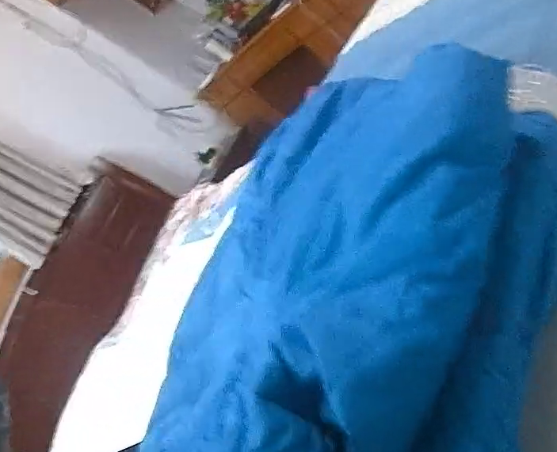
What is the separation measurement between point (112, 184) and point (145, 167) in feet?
0.985

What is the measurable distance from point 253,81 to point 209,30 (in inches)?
24.84

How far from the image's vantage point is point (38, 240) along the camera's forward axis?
2339mm

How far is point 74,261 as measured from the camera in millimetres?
2415

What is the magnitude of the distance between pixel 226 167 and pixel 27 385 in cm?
155.4

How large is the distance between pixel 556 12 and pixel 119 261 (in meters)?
2.445

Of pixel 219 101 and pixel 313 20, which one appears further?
pixel 219 101

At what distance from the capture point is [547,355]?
167 millimetres

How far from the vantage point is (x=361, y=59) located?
1.969 ft

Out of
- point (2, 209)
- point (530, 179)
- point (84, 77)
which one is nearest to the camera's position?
point (530, 179)

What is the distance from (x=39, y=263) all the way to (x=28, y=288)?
13.5cm

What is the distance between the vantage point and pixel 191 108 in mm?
3095

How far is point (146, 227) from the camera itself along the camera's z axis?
263.1 centimetres

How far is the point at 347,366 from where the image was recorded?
0.343ft

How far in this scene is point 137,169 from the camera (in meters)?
2.847

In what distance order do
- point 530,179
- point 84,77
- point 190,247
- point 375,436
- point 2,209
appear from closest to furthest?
point 375,436, point 530,179, point 190,247, point 2,209, point 84,77

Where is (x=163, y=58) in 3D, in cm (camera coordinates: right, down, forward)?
(-79.9, -114.1, 306.8)

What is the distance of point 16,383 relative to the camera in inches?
83.69

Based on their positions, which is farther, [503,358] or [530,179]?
[530,179]

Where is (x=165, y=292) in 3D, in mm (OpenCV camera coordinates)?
(-158, 85, 665)

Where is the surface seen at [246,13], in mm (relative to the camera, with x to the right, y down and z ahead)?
(-292, -1456, 3094)

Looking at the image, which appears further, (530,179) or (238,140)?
(238,140)

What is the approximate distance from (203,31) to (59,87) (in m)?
1.022
